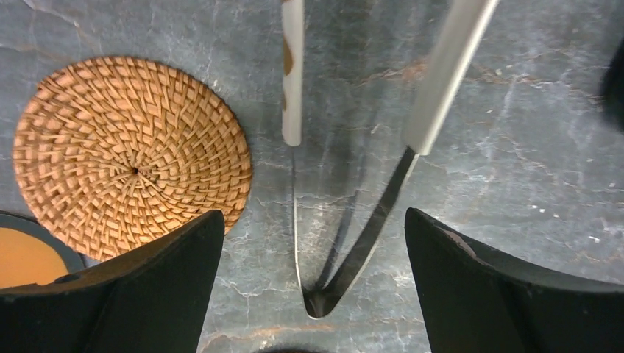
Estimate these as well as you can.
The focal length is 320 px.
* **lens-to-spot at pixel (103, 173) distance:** 0.15 meters.
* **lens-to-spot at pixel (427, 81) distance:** 0.17 meters.
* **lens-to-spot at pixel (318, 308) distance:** 0.20 meters.
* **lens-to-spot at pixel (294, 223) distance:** 0.18 meters.
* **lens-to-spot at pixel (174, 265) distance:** 0.10 meters.
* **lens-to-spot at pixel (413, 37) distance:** 0.17 meters.
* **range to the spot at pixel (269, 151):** 0.17 meters.
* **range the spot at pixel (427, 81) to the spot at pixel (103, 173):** 0.17 meters.
